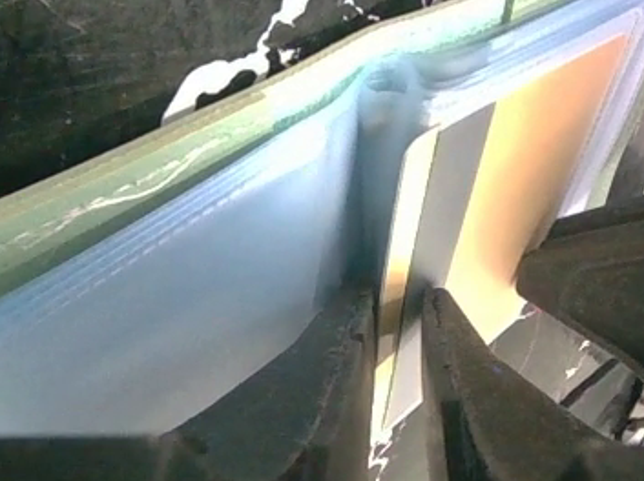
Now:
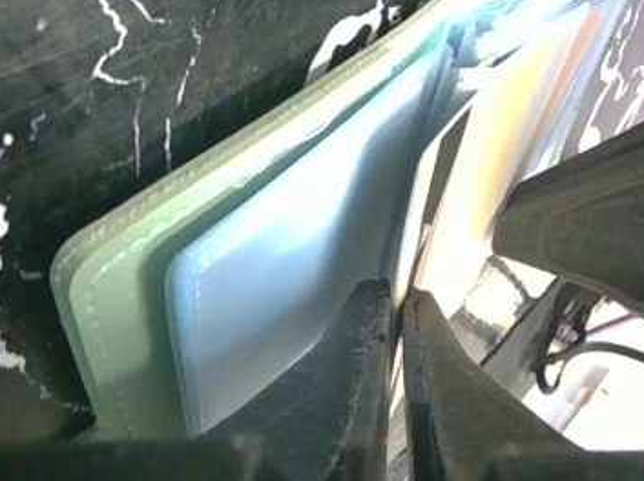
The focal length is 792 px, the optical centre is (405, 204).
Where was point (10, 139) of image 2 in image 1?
out of view
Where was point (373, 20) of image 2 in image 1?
[255, 66]
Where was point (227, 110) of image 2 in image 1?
[32, 168]
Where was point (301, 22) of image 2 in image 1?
[133, 69]
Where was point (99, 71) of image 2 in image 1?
out of view
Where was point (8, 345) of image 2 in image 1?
out of view
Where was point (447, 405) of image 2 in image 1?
on the gripper
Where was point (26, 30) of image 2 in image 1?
out of view
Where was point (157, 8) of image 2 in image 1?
out of view
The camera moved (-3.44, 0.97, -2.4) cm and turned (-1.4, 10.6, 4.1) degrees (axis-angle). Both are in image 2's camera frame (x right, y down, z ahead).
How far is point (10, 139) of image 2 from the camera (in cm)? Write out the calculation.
Same point in image 1: out of view, so can't triangulate
Depth ≈ 7.7 cm
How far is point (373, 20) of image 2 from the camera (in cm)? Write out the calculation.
Same point in image 1: (255, 66)
Lens distortion: small
With the camera's turn undone = (255, 66) rotated by (1.4, -10.6, -4.1) degrees = (84, 55)
Disparity in x = 84 - 373 = -289 px
Pixels from centre = 84 - 405 = -321 px
Depth = (focal length × move right - pixels from centre × move ahead) / disparity = (792 × (-3.44) - (-321) × (-2.4)) / (-289) = (-2724.48 - 770.4) / (-289) = -3494.88 / (-289) = 12.1 cm
